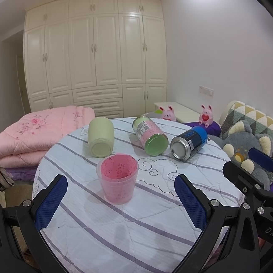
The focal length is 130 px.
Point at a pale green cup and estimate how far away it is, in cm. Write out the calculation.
Position in the image: (101, 137)
Opposite edges: (87, 137), (114, 137)
Size in the image = 114 − 87 = 27 px
Real size ≈ 6.9 cm
Distance = focal length × real size ÷ size in the image = 130 × 6.9 ÷ 27 = 33.2 cm
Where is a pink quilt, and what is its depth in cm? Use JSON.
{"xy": [39, 134], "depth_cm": 80.8}
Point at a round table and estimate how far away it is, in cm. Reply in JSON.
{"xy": [123, 231], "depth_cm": 15.7}
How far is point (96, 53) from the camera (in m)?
1.625
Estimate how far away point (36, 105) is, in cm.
180.3
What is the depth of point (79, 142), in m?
0.399
